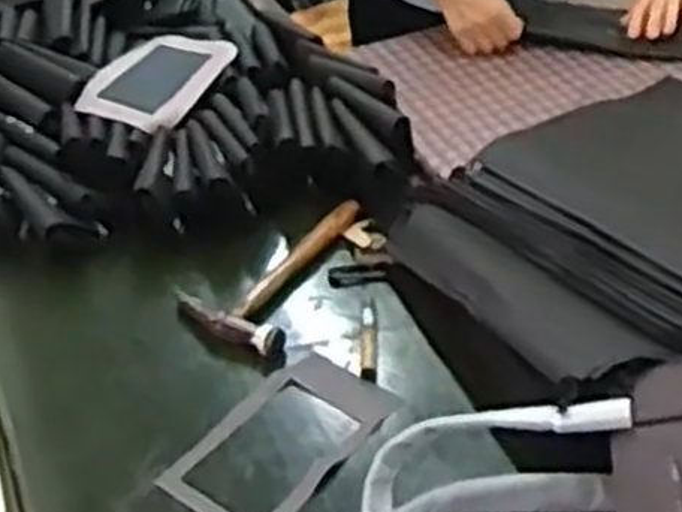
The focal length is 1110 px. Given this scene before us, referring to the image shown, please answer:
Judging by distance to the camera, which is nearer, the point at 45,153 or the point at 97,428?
the point at 97,428

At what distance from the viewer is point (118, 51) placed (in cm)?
138.5

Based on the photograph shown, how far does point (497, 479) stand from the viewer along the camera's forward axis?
914 millimetres

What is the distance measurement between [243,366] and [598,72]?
0.60 meters

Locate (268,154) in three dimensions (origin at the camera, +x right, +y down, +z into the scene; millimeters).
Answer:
(-79, -110, 1207)

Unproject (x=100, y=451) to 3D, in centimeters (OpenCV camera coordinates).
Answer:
(-21.1, 17.1, 98.3)

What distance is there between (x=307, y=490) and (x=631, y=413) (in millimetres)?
275

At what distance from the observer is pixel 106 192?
1196mm

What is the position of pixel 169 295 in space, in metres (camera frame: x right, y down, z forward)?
(-0.178, 0.041, 1.159)

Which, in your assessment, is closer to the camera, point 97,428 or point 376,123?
point 97,428

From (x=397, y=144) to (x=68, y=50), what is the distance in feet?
1.44

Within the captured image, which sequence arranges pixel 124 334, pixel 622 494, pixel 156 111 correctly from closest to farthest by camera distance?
pixel 622 494
pixel 124 334
pixel 156 111

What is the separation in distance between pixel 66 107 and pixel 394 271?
436 mm

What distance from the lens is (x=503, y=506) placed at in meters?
0.92

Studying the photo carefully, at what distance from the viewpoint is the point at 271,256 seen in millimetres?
1218

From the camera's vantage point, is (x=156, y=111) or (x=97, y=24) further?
(x=97, y=24)

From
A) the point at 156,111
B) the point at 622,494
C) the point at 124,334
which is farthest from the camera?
the point at 156,111

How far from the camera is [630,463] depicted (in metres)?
0.82

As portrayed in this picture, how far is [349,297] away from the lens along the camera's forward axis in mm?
1135

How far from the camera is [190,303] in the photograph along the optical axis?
1.10 meters

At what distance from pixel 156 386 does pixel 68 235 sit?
0.732ft

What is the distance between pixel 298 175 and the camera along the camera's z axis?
121.4 centimetres

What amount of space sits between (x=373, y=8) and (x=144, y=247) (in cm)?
60.5
